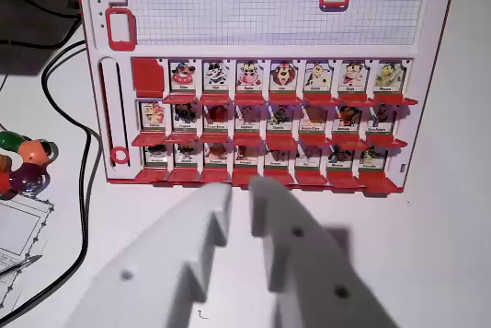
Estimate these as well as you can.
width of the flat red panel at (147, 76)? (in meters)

0.029

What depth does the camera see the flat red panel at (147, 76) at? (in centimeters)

29.3

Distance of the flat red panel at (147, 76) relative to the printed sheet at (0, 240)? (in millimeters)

227

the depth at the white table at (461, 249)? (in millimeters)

303

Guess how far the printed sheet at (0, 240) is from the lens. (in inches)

12.9

